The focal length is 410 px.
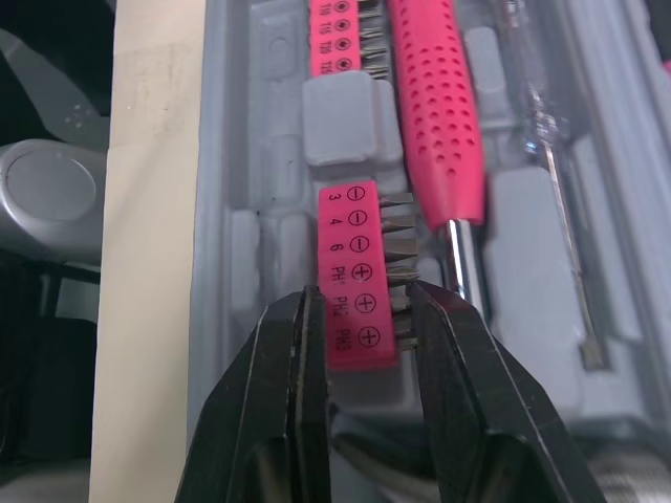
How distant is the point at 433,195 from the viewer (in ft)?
0.358

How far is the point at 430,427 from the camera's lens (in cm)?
8.0

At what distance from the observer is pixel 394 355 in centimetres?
9.3

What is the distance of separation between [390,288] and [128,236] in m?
0.094

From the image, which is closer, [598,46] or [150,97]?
[598,46]

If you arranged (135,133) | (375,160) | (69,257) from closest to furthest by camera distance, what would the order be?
(375,160) → (135,133) → (69,257)

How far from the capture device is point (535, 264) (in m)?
0.104

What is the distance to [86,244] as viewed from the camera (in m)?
0.292

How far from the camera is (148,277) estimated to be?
0.441 feet

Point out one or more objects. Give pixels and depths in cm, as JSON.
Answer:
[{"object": "pink plastic bit-holder strip", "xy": [354, 276], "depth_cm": 10.2}]

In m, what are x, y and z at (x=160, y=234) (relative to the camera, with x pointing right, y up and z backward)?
(-0.059, 0.006, -0.138)

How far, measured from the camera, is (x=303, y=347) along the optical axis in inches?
2.79

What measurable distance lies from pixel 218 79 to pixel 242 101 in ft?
0.036

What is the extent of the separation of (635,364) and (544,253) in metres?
0.032

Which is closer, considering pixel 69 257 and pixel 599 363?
pixel 599 363

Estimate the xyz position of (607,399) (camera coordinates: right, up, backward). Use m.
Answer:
(0.063, -0.034, -0.094)

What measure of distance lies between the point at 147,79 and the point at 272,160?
7.1cm

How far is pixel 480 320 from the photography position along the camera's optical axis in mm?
75
